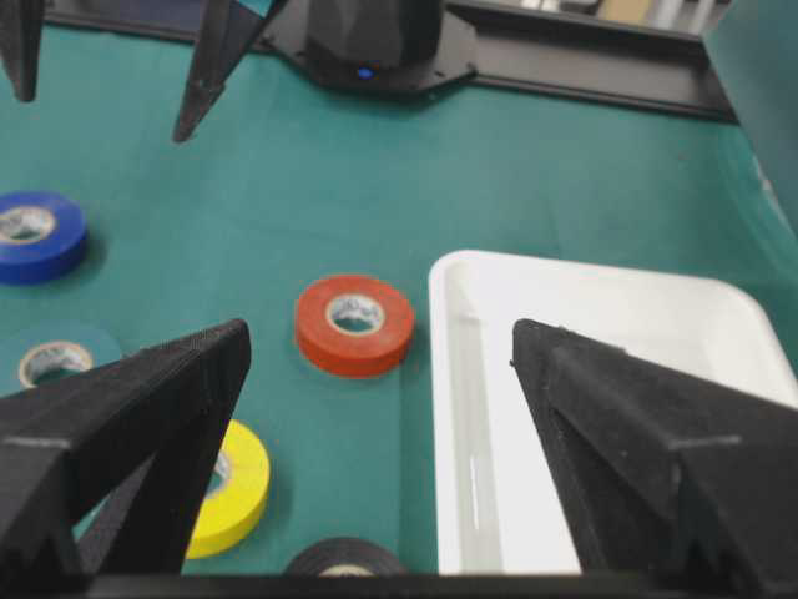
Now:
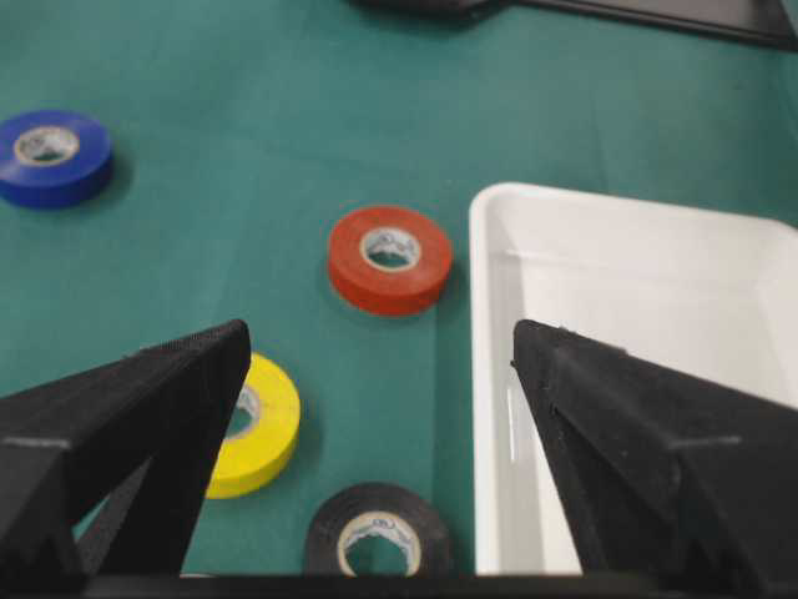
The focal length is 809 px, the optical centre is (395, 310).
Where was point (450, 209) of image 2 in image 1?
[412, 276]
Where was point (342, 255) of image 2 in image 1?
[309, 321]
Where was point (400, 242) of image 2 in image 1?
[365, 308]
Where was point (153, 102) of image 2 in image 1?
[127, 182]
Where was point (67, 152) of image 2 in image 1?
[44, 231]
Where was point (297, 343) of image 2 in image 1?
[266, 407]
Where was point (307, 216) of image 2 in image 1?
[275, 286]
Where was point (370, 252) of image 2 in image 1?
[336, 318]
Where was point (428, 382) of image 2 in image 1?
[393, 441]
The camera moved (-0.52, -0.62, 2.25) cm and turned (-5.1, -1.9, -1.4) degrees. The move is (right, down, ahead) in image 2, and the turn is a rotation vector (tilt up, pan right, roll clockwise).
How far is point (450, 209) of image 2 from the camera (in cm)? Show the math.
In image 1: (412, 276)
Lens distortion: small
Without the rotation = (412, 276) rotated by (5.1, 1.9, 1.4) degrees = (441, 204)
Shift in x = 441 - 450 = -9 px, too small to triangulate
Depth by eye ~ 52.5 cm
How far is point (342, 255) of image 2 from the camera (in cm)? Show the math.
In image 1: (309, 321)
Lens distortion: small
Without the rotation = (309, 321) rotated by (5.1, 1.9, 1.4) degrees = (336, 247)
Shift in y = 247 - 255 = -8 px, too small to triangulate
Depth by eye ~ 45.8 cm
